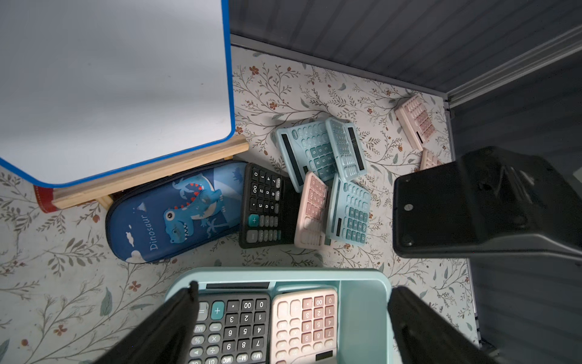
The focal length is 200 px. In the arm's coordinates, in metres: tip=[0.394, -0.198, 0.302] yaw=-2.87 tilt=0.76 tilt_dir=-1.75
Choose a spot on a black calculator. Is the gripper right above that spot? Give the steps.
Black calculator: pixel (269, 209)
Spot straight below the gripper: (228, 245)
Error right in the image ≈ 0.059 m
Error up in the image ≈ 0.056 m
Image right, in the arm's axes = (cos(yaw), sin(yaw)) = (cos(-2.87), sin(-2.87)) = (-0.963, -0.268)
Image up, in the arm's axes = (-sin(yaw), cos(yaw)) = (0.268, -0.963)
Move = error right × image right + error up × image up = 0.059 × (-0.963, -0.268) + 0.056 × (0.268, -0.963) = (-0.042, -0.070) m
Target = tip + move = (0.394, -0.198) + (-0.042, -0.070) = (0.352, -0.268) m
Length of the move = √((-0.042)² + (-0.070)²) = 0.082 m
Lined up (within 0.02 m)? 0.082 ≥ 0.02, so no
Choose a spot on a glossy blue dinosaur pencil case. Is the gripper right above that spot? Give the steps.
Glossy blue dinosaur pencil case: pixel (182, 210)
Spot straight below the gripper: (228, 245)
Error right in the image ≈ -0.072 m
Error up in the image ≈ 0.052 m
Image right, in the arm's axes = (cos(yaw), sin(yaw)) = (cos(-2.87), sin(-2.87)) = (-0.963, -0.268)
Image up, in the arm's axes = (-sin(yaw), cos(yaw)) = (0.268, -0.963)
Move = error right × image right + error up × image up = -0.072 × (-0.963, -0.268) + 0.052 × (0.268, -0.963) = (0.083, -0.031) m
Target = tip + move = (0.394, -0.198) + (0.083, -0.031) = (0.477, -0.229) m
Length of the move = √(0.083² + (-0.031)²) = 0.089 m
Lined up (within 0.02 m)? 0.089 ≥ 0.02, so no
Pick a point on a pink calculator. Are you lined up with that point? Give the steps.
Pink calculator: pixel (312, 217)
Spot straight below the gripper: (228, 245)
Error right in the image ≈ 0.132 m
Error up in the image ≈ 0.043 m
Image right, in the arm's axes = (cos(yaw), sin(yaw)) = (cos(-2.87), sin(-2.87)) = (-0.963, -0.268)
Image up, in the arm's axes = (-sin(yaw), cos(yaw)) = (0.268, -0.963)
Move = error right × image right + error up × image up = 0.132 × (-0.963, -0.268) + 0.043 × (0.268, -0.963) = (-0.116, -0.077) m
Target = tip + move = (0.394, -0.198) + (-0.116, -0.077) = (0.278, -0.275) m
Length of the move = √((-0.116)² + (-0.077)²) = 0.139 m
Lined up (within 0.02 m)? 0.139 ≥ 0.02, so no
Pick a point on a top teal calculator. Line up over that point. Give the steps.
Top teal calculator: pixel (340, 135)
Spot straight below the gripper: (228, 245)
Error right in the image ≈ 0.196 m
Error up in the image ≈ 0.193 m
Image right, in the arm's axes = (cos(yaw), sin(yaw)) = (cos(-2.87), sin(-2.87)) = (-0.963, -0.268)
Image up, in the arm's axes = (-sin(yaw), cos(yaw)) = (0.268, -0.963)
Move = error right × image right + error up × image up = 0.196 × (-0.963, -0.268) + 0.193 × (0.268, -0.963) = (-0.137, -0.238) m
Target = tip + move = (0.394, -0.198) + (-0.137, -0.238) = (0.257, -0.436) m
Length of the move = √((-0.137)² + (-0.238)²) = 0.275 m
Already lined up (within 0.02 m)? 0.275 ≥ 0.02, so no
